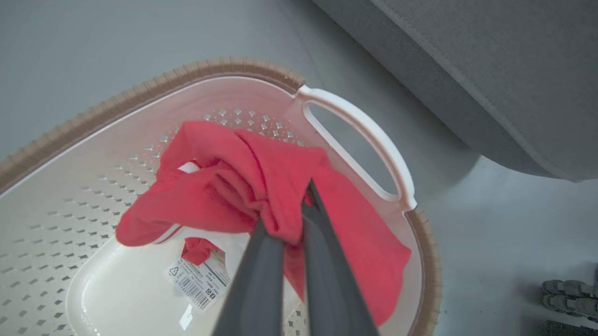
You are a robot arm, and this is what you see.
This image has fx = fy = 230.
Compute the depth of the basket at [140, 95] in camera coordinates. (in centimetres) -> roughly 14.8 cm
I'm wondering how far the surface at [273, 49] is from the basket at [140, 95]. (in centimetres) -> roughly 27.0 cm
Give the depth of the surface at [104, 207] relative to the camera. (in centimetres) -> roughly 20.9 cm
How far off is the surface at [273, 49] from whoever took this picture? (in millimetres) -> roughly 371 mm
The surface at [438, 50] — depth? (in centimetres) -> roughly 24.5 cm
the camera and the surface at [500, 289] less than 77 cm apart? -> yes
